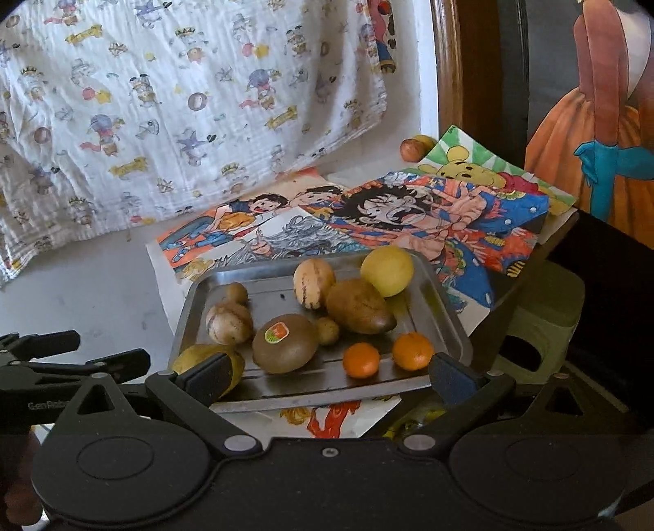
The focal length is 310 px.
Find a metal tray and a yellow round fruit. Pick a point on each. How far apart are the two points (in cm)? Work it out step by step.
Metal tray: at (421, 309), depth ≈ 32.7 cm
Yellow round fruit: at (387, 268), depth ≈ 32.3 cm
Gap in the image plane ≈ 5.9 cm
Depth gap = 32.7 − 32.3 = 0.4 cm
Straight-line distance = √(gap in the image plane² + depth gap²) = √(5.9² + 0.4²) = 5.9 cm
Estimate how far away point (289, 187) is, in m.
0.641
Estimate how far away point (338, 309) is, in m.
0.301
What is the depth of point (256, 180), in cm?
58.9
